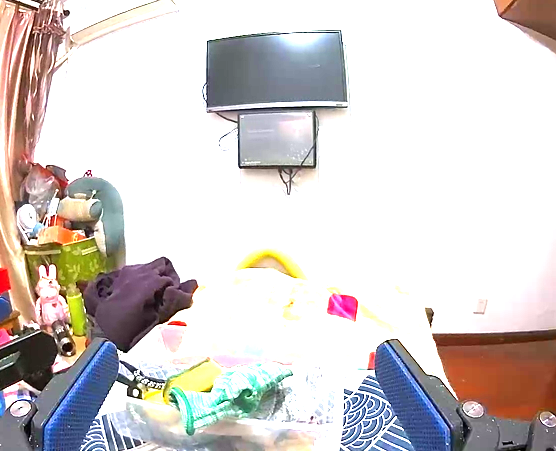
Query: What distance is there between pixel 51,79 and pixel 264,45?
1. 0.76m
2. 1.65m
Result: 2. 1.65m
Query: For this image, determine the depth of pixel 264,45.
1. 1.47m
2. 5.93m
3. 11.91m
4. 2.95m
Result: 1. 1.47m
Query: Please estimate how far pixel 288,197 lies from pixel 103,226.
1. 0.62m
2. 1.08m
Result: 2. 1.08m
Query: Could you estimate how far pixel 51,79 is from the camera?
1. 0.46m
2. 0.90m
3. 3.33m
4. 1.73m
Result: 4. 1.73m
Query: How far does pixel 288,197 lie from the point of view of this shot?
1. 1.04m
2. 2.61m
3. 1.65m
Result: 3. 1.65m
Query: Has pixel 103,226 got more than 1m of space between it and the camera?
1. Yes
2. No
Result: 1. Yes
